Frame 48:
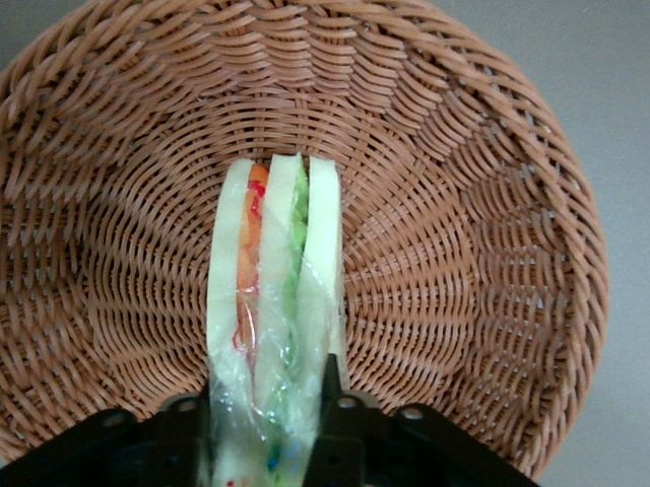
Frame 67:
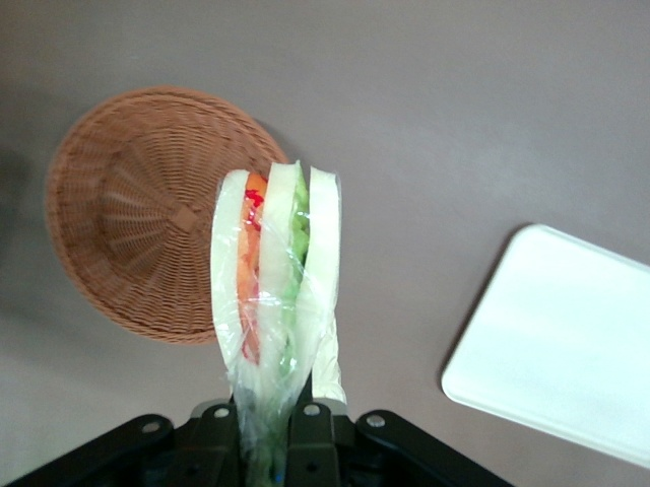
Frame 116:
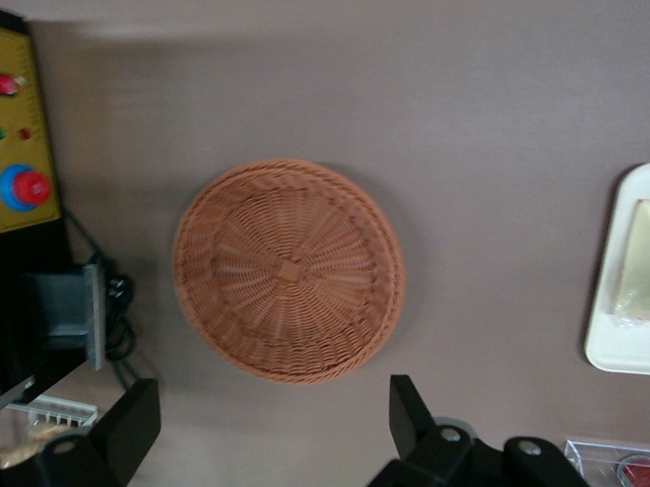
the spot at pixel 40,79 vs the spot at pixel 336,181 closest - The spot at pixel 336,181.
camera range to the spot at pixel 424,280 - 52cm.
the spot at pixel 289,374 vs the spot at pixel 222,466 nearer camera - The spot at pixel 289,374.
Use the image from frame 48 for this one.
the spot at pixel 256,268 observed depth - 15cm.
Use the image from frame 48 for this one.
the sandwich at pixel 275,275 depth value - 15cm.
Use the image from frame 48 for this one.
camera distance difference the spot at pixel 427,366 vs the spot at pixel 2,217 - 4cm.
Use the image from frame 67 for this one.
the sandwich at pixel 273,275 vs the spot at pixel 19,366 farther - The spot at pixel 19,366.
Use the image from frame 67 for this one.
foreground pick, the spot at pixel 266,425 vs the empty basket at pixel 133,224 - The spot at pixel 266,425.
